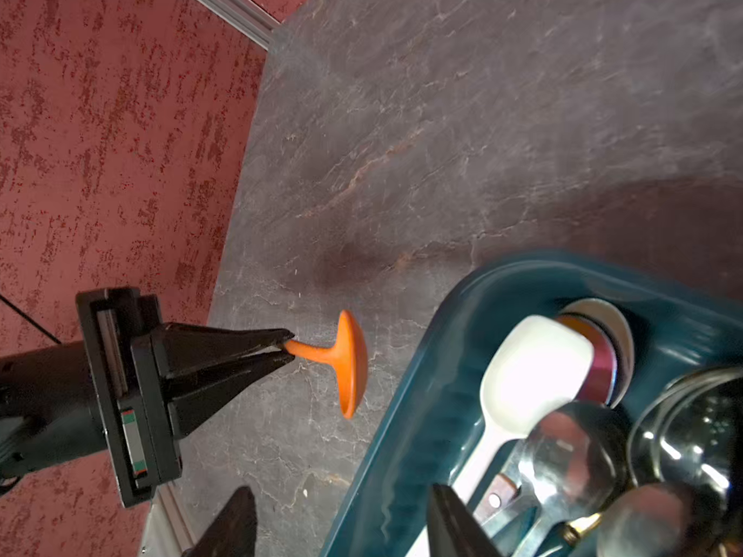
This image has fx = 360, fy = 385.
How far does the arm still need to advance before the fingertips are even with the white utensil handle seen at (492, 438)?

approx. 8.4 cm

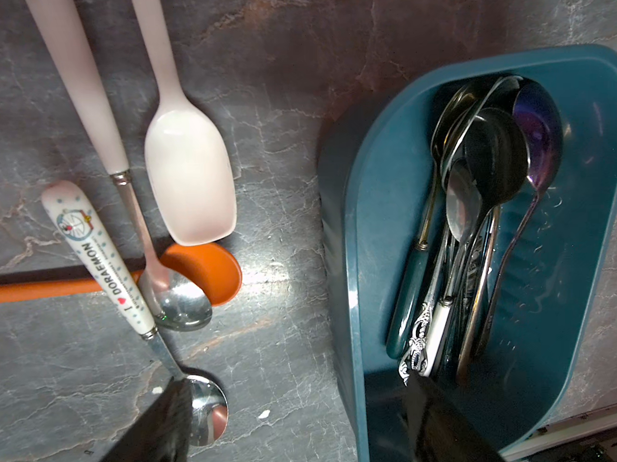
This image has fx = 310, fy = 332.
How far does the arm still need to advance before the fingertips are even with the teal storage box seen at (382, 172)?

approx. 12.3 cm

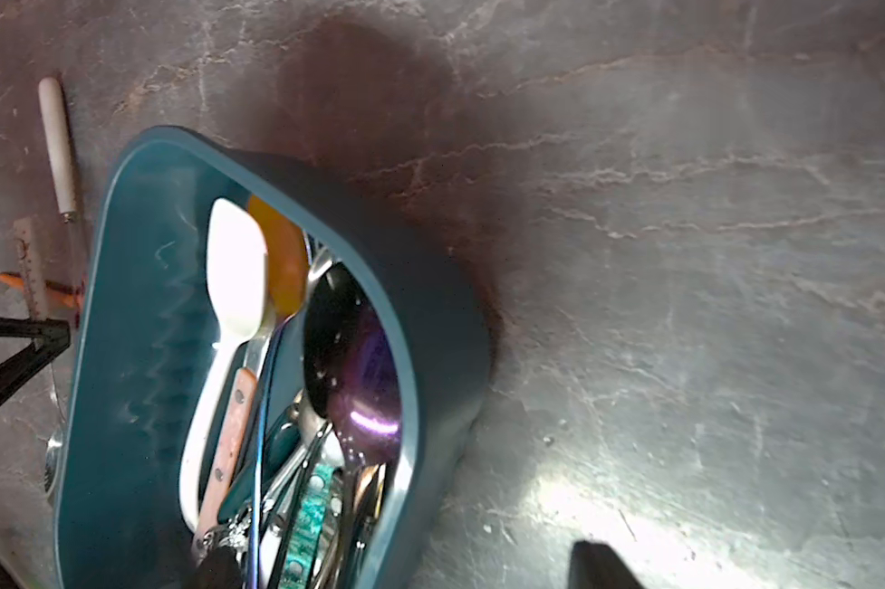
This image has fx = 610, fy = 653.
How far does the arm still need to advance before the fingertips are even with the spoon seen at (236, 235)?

approx. 16.6 cm

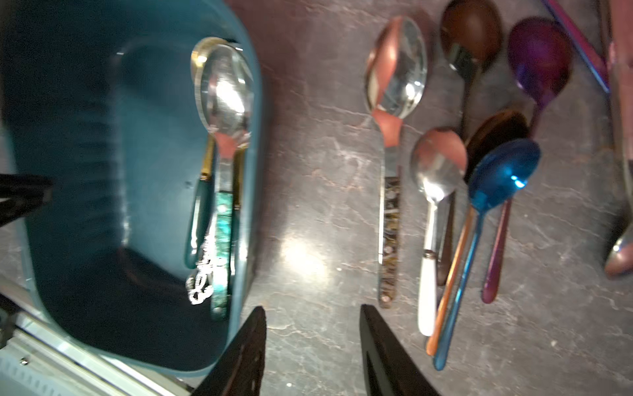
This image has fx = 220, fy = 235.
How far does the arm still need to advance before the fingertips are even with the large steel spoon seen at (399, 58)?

approx. 10.1 cm

